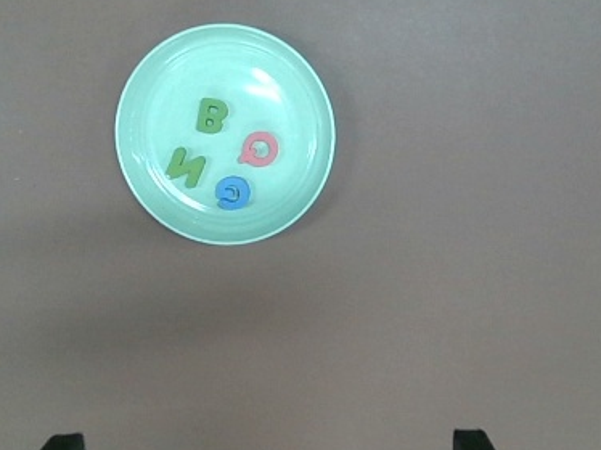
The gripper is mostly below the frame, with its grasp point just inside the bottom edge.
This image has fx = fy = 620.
Q: What's the planar correction from the current tool axis to the green plate seen at column 227, row 124? Use centimeters. A rough figure will do.
A: About 6 centimeters to the left and 10 centimeters up.
Q: How far forward along the tool axis does the green plate seen at column 227, row 124 sit relative to the gripper's fingertips? Use centimeters. A rough figure will do.
A: 43 centimeters in the pointing direction.
